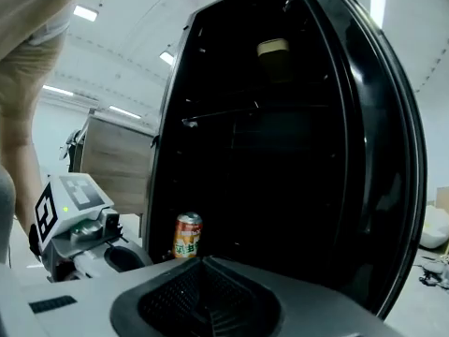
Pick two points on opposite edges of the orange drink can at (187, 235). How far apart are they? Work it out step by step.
Actual size ≈ 5.8 cm
Opposite edges: (175, 234), (199, 237)
Apparent size = √((199 - 175)² + (237 - 234)²) = 24 px
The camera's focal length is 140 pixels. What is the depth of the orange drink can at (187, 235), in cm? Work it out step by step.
Depth = focal length × actual size / apparent size = 140 × 5.8 / 24 = 33.8 cm
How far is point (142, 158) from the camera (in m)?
0.96
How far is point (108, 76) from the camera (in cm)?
270.6
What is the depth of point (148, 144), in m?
0.98
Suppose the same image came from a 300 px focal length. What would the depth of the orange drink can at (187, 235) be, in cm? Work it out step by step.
Depth = focal length × actual size / apparent size = 300 × 5.8 / 24 = 72.5 cm
